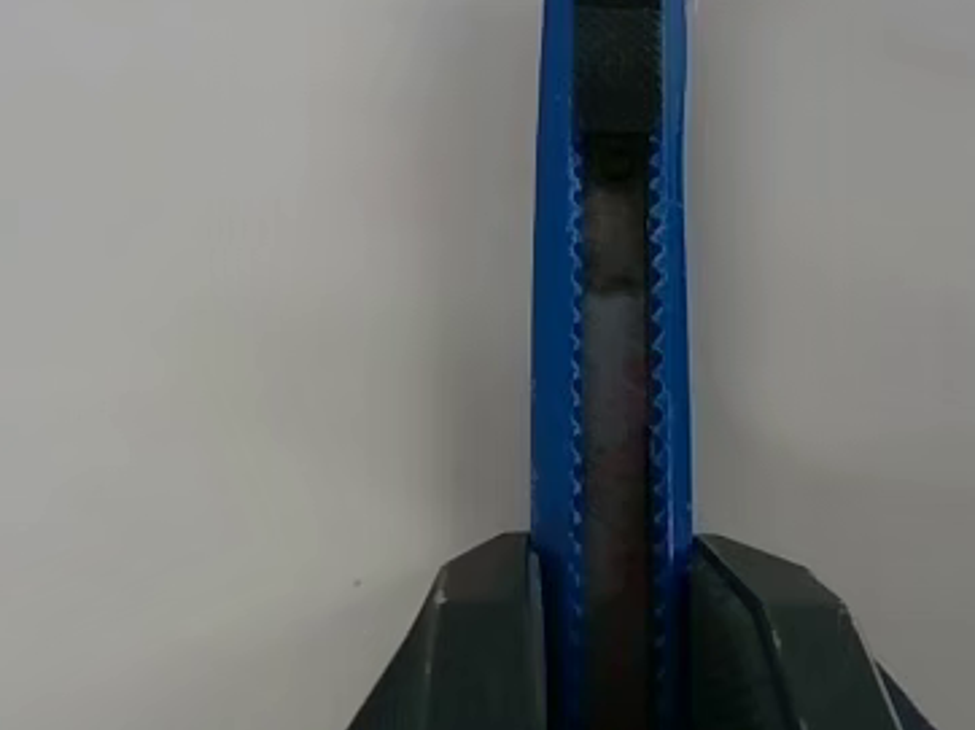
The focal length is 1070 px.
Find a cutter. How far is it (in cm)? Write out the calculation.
Location: (612, 259)
Edges: (531, 433), (690, 433)
Apparent size = 690 - 531 = 159 px
Real size ≈ 1.4 cm
Depth = focal length × real size / apparent size = 1070 × 1.4 / 159 = 9.4 cm
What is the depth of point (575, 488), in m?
0.091
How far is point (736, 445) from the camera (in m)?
0.102
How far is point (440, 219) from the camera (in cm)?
11.0
